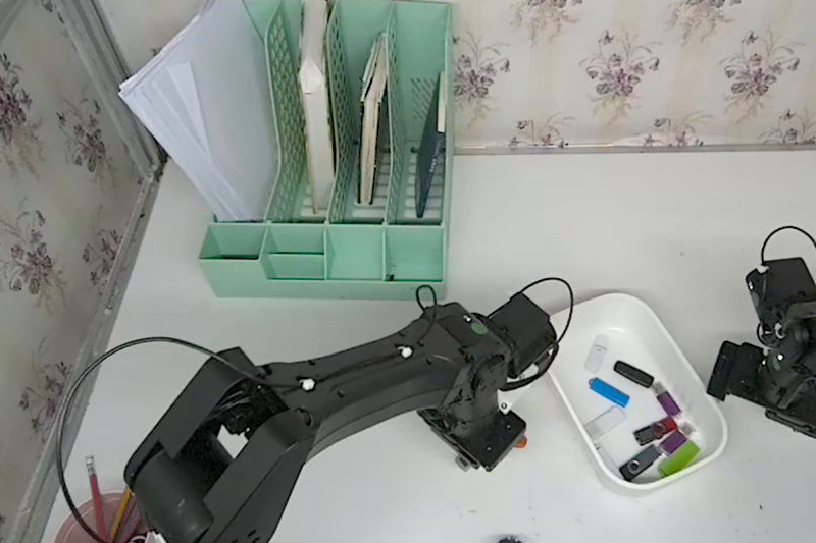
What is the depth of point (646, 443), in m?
0.905
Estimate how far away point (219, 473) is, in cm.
49.4
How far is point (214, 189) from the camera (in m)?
1.018
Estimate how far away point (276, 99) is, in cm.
105.2
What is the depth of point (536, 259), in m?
1.094
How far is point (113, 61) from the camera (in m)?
1.093
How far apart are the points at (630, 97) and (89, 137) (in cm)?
83.0
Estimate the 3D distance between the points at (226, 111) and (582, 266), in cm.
53.9
